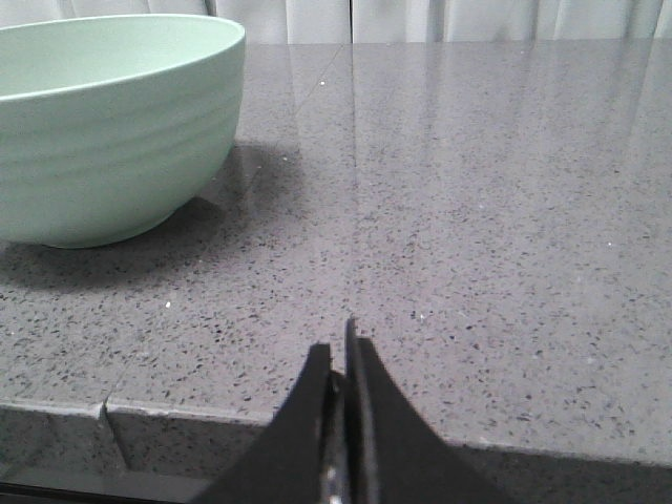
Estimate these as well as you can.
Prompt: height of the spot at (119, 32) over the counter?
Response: Approx. 3.3 in

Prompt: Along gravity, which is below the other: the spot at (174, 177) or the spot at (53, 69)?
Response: The spot at (174, 177)

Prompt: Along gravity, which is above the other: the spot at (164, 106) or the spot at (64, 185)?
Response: The spot at (164, 106)

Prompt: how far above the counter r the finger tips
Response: Approx. 2.3 in

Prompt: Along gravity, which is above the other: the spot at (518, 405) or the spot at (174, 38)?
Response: The spot at (174, 38)

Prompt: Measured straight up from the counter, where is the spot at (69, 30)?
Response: Approx. 3.5 in

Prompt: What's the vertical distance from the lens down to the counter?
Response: Approx. 5.8 in

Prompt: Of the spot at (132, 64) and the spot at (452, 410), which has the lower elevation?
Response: The spot at (452, 410)

